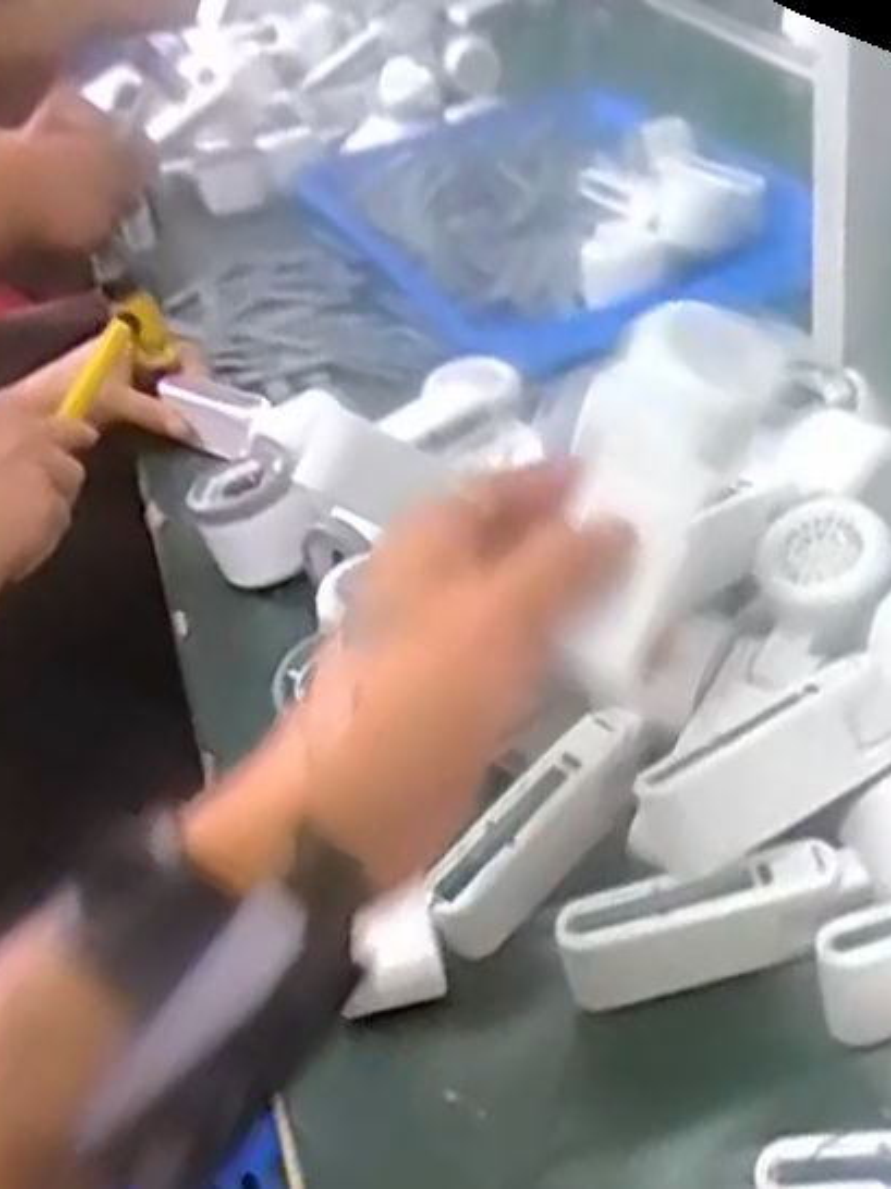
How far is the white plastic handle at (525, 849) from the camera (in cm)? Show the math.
Opposite edges: (641, 718), (440, 937)
True size ≈ 11.6 cm
Size in the image = √((641 − 440)² + (937 − 718)²) = 297 px
Focal length ≈ 1340 px
Depth = focal length × true size / size in the image = 1340 × 11.6 / 297 = 52.3 cm
